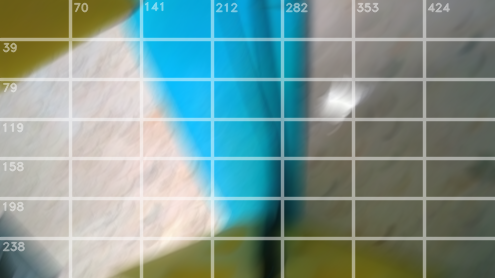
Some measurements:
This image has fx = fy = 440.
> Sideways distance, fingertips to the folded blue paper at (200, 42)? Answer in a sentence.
It's 1.4 centimetres left.
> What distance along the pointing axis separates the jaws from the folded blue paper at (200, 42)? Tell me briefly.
Approx. 1.2 centimetres.
